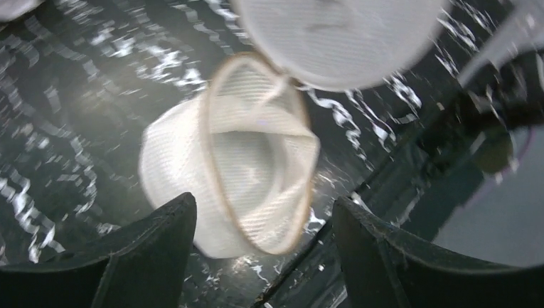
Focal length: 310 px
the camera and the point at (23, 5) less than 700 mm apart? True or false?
True
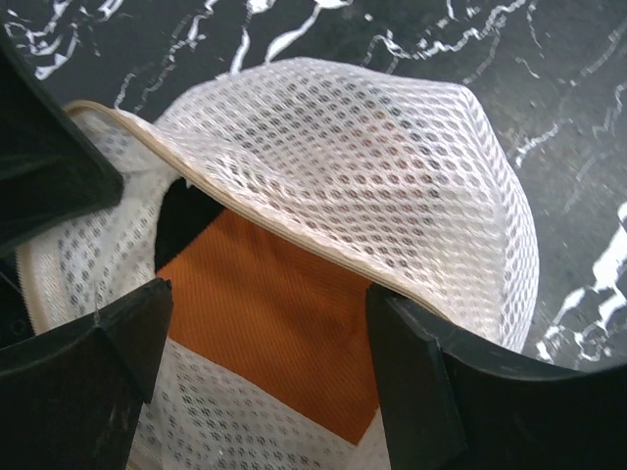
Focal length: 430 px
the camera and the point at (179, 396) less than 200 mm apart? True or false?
True
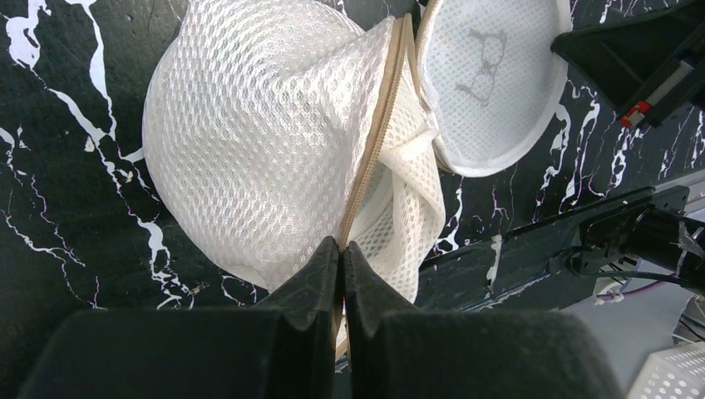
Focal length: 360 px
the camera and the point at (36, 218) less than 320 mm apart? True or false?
True
